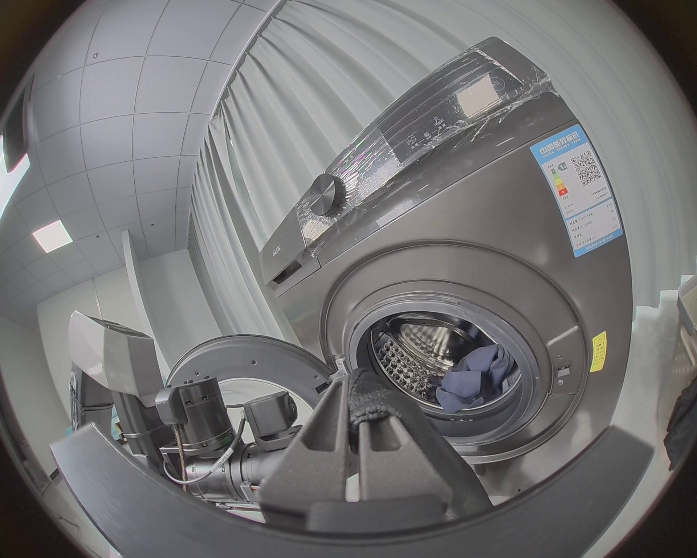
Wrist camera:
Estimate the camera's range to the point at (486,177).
Around 0.139 m.
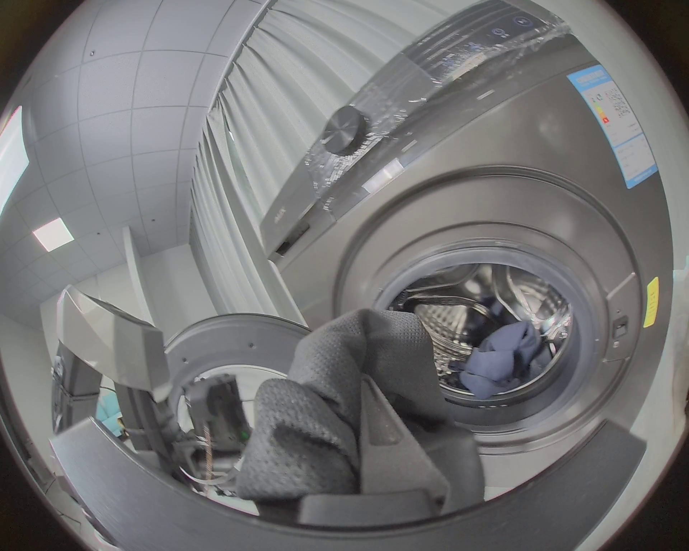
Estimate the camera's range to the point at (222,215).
Around 1.474 m.
